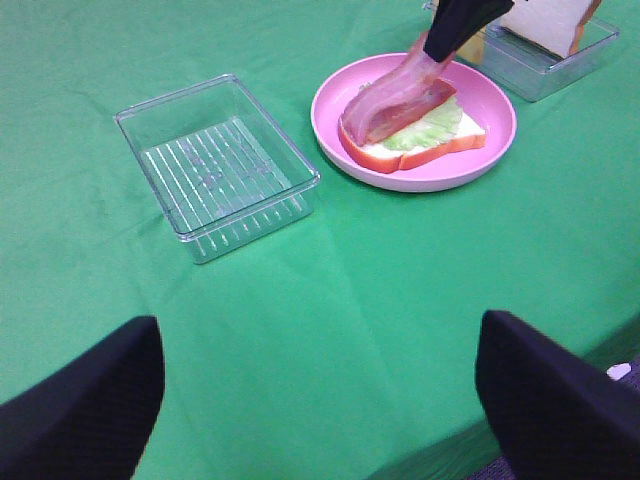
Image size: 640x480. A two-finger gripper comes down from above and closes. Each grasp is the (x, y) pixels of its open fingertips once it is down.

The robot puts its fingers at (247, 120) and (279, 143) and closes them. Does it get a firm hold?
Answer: No

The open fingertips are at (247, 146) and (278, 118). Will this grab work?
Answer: Yes

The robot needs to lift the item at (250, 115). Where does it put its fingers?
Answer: [[254, 156], [298, 140]]

